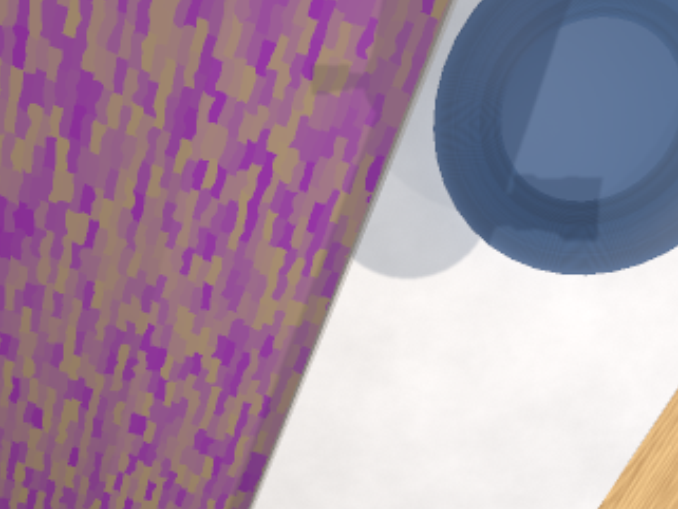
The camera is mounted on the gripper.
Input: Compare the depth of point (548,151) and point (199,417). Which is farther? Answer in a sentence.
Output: It's point (199,417).
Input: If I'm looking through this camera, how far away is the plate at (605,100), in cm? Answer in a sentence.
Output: I'd estimate 30.1cm.
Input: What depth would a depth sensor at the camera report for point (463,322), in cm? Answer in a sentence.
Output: It's 36.0cm away.
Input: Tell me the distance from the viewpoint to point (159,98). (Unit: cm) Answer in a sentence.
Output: Its depth is about 100.3cm.
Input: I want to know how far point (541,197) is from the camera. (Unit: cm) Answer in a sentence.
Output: Its depth is about 32.2cm.
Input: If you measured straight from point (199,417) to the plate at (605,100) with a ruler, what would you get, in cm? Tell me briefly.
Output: Straight line: 109.7cm.
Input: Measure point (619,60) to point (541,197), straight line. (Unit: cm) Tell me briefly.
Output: Around 7.5cm.
